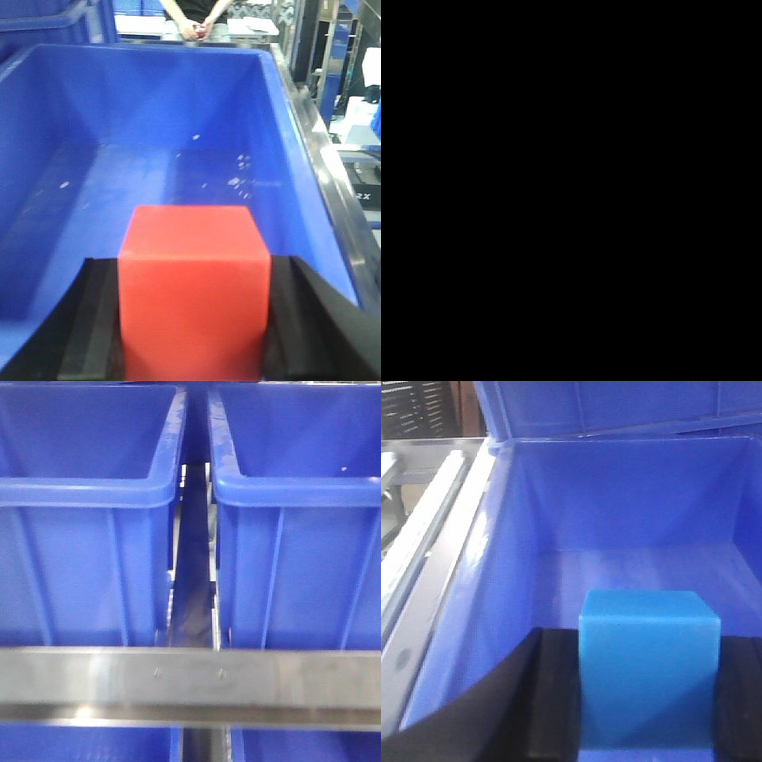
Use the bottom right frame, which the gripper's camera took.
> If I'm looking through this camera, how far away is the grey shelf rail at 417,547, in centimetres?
~70.5 cm.
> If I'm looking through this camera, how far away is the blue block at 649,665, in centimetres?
~10.2 cm.
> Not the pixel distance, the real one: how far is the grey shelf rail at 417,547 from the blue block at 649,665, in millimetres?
~701 mm.
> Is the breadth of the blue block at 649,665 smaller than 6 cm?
Yes.
